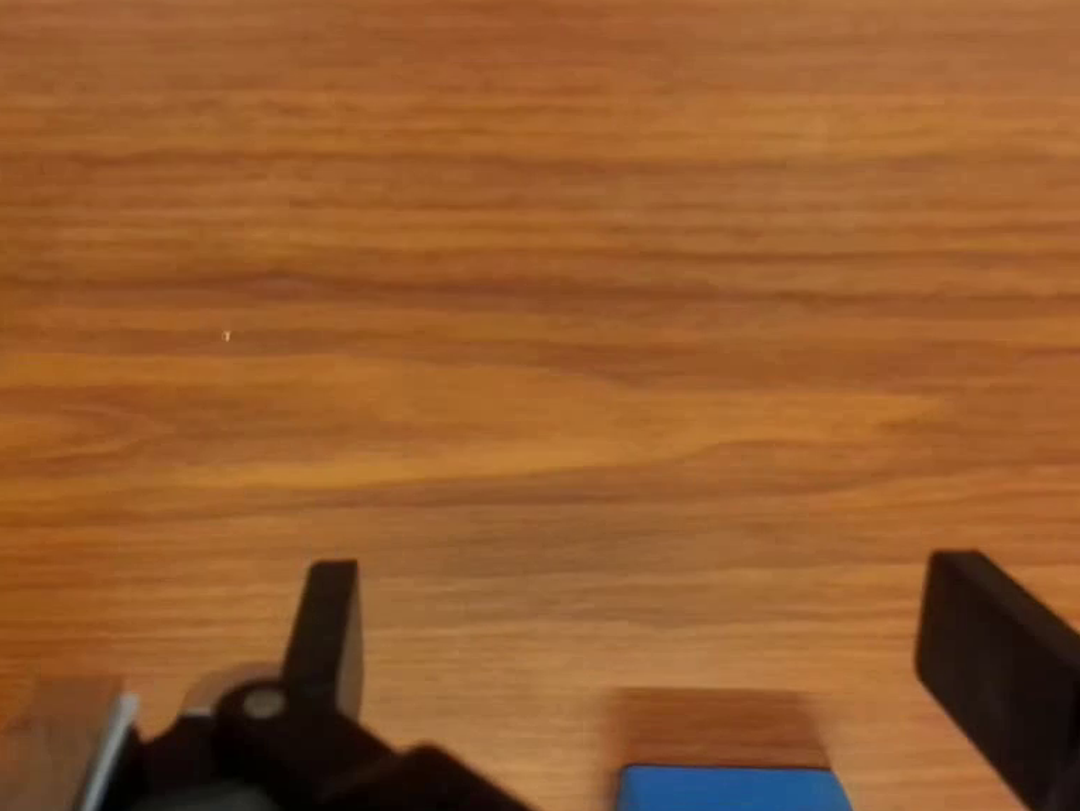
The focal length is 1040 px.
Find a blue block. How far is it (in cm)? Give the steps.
Pixel: (732, 794)
Opposite edges: (617, 796), (849, 800)
Apparent size = √((849 − 617)² + (800 − 796)²) = 232 px
True size ≈ 6.3 cm
Distance = focal length × true size ÷ apparent size = 1040 × 6.3 ÷ 232 = 28.2 cm
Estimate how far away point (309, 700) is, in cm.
11.6
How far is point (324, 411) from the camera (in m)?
0.250
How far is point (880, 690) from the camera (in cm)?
28.3
